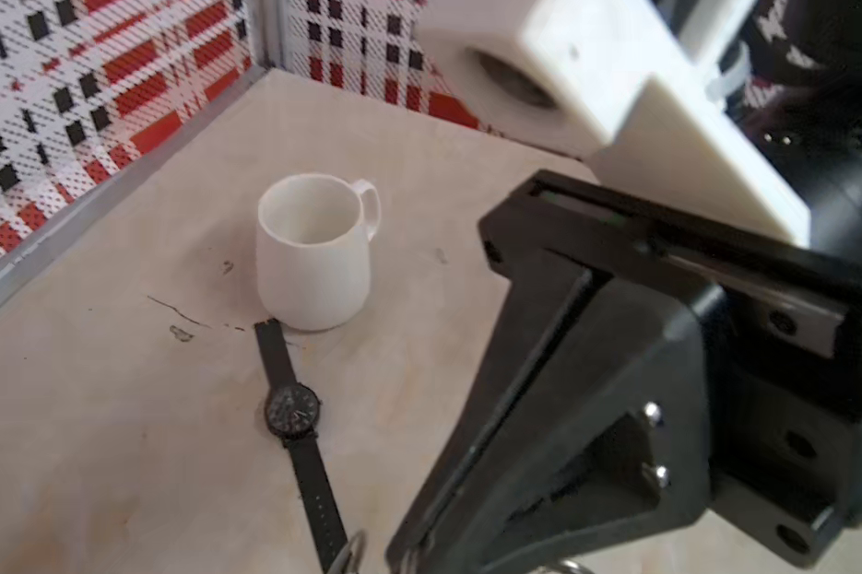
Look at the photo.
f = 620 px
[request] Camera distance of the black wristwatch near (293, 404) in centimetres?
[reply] 45.2
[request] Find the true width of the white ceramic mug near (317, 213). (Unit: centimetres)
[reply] 8.5
